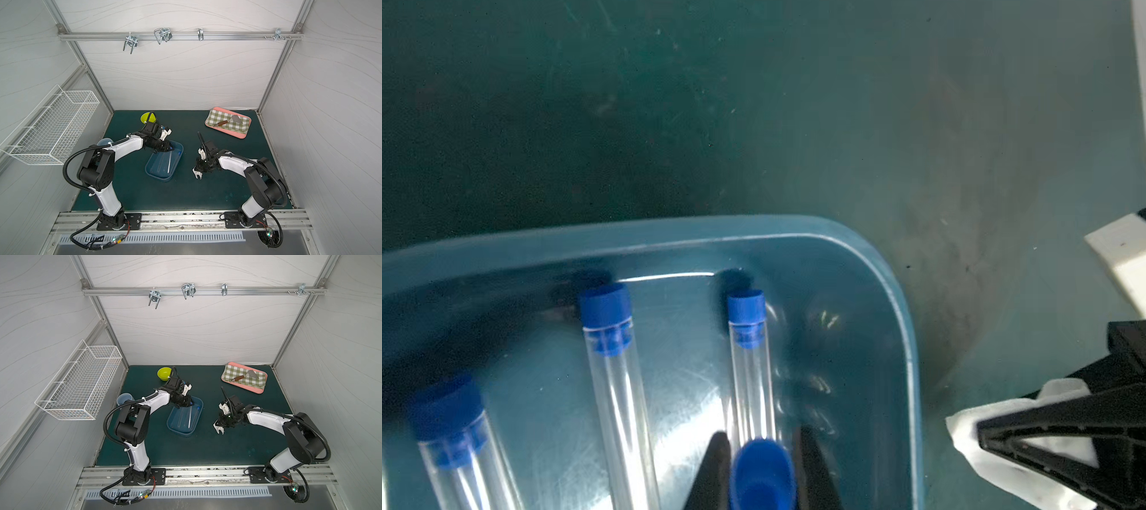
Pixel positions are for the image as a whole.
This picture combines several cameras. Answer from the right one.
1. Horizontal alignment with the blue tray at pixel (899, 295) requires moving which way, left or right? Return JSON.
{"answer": "right"}
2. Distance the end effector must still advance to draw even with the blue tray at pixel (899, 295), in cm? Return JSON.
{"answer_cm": 4.2}
